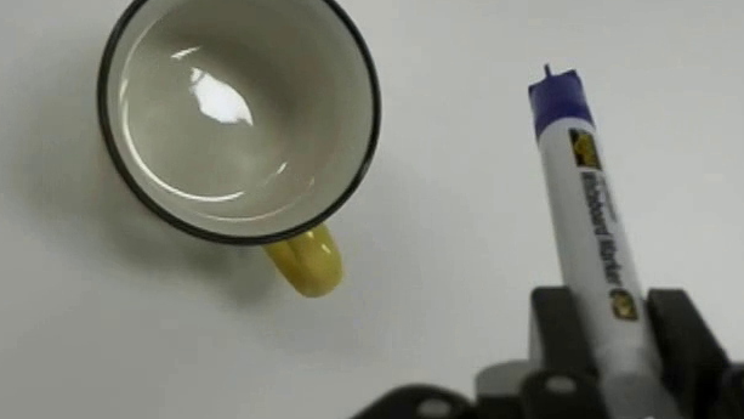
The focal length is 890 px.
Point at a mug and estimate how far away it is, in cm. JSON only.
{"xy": [240, 158], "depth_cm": 37.2}
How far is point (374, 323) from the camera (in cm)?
41.3
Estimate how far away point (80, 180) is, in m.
0.356
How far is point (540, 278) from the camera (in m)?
0.450
